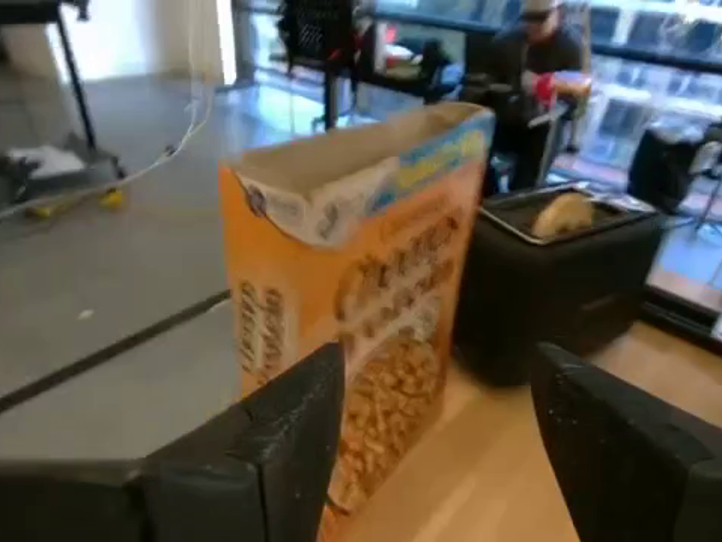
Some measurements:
remaining end effector advance to the box @ column 351, row 200? Round it. Reply in plain English.
Roughly 13cm.
Are the gripper and the box @ column 351, row 200 aligned to within 1cm?
No
